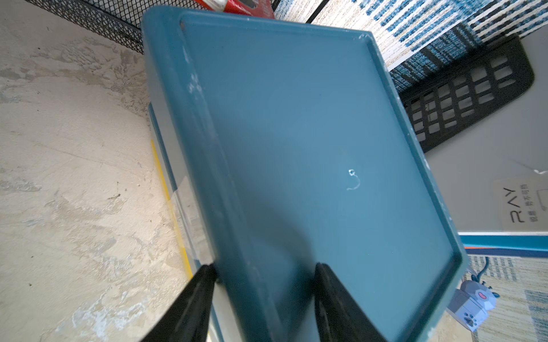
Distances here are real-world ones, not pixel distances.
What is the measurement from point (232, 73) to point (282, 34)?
0.180ft

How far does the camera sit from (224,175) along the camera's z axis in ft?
0.263

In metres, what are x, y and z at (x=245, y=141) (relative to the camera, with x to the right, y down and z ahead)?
(-0.011, -0.012, 0.096)

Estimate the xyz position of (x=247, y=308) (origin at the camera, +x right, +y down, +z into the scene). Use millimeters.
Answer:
(-7, 49, 70)

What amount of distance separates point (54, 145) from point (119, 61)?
0.124 m

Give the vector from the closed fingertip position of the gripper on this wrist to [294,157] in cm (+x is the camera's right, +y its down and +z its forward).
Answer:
(1.5, -5.5, 1.3)

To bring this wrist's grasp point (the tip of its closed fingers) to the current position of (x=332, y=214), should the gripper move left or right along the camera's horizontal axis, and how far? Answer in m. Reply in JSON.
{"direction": "right", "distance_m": 0.037}

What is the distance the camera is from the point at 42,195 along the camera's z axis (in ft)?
0.650

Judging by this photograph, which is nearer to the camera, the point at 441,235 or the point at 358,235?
the point at 358,235

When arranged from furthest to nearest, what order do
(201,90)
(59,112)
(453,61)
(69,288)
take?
(453,61), (59,112), (69,288), (201,90)

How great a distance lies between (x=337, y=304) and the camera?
2.82 inches

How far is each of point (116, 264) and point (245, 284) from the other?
8.70 inches

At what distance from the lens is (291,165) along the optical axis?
0.347 ft

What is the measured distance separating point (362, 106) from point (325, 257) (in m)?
0.116

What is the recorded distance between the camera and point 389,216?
136mm

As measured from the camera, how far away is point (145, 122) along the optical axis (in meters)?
0.253

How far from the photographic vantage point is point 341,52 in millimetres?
159

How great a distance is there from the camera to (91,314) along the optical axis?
19.6 centimetres

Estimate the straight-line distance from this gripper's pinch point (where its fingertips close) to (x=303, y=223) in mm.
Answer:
30

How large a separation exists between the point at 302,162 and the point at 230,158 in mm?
43

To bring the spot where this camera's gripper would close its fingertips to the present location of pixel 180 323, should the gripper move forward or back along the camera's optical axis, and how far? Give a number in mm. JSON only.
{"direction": "back", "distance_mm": 36}

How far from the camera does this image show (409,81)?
1.178 feet

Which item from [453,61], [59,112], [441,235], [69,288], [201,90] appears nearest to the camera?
[201,90]

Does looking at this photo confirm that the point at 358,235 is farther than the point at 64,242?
No

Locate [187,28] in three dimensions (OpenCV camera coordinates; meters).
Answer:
(-0.040, -0.066, 0.097)

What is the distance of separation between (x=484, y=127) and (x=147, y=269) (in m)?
0.457

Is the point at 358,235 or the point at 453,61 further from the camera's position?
the point at 453,61
